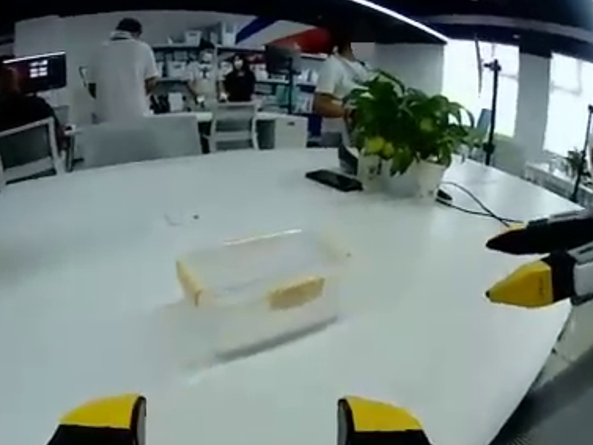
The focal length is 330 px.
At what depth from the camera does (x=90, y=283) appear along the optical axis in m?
0.380

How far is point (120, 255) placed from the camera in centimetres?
45.9

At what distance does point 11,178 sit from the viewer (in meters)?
1.627

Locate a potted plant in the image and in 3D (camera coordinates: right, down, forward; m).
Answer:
[406, 117], at (0.287, -0.268, 0.789)

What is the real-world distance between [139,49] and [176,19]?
376.2cm

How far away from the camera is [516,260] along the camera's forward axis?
0.578 meters

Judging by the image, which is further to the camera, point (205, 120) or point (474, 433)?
point (205, 120)

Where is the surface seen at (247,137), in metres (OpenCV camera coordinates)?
(-0.494, -0.896, 3.395)

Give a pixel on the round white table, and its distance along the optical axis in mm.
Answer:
(60, 313), 315 mm

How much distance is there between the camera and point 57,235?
50.4 centimetres

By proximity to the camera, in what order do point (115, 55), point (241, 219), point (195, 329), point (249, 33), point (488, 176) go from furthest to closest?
point (249, 33), point (115, 55), point (488, 176), point (241, 219), point (195, 329)

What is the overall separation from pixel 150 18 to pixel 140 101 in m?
3.790

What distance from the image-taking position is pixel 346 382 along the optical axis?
11.20 inches

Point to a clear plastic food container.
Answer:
(257, 288)

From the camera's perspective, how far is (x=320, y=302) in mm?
343

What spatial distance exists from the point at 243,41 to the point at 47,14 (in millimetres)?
3668

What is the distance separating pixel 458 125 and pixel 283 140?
2.885 metres

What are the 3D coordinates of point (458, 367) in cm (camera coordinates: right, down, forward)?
(18.2, 15.0, 30.6)

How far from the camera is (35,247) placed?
0.452 m

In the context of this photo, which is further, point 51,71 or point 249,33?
point 249,33
